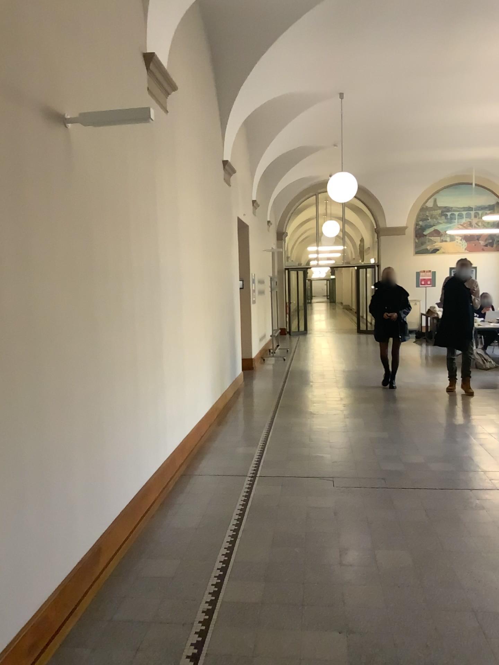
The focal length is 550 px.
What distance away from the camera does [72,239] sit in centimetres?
274

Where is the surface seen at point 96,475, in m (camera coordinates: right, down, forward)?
(-0.82, 0.81, 2.96)

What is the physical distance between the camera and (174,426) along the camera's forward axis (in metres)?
4.78

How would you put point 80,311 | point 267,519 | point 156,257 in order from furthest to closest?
point 156,257
point 267,519
point 80,311

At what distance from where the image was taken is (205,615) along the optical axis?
2.60 m

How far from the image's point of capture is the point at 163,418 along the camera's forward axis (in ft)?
14.5

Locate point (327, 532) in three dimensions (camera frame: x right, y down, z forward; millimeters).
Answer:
(490, 1287, 3430)

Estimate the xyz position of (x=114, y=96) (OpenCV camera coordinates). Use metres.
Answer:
(-0.82, -1.39, 3.36)

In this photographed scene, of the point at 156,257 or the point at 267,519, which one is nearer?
the point at 267,519

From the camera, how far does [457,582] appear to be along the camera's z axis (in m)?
2.84

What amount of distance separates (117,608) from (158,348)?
1.97 m

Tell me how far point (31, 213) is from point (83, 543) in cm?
163

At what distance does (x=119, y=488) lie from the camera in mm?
3355

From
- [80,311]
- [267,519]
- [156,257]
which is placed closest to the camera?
[80,311]

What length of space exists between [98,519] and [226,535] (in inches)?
33.2

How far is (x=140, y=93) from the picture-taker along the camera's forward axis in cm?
382

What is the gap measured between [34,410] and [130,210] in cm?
167

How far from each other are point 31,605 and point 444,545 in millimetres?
2250

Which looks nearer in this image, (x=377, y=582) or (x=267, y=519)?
(x=377, y=582)

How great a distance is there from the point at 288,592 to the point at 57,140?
8.13ft

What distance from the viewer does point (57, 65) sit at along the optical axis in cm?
260

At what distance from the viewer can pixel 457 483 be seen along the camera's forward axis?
13.7ft

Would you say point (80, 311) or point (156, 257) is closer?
point (80, 311)
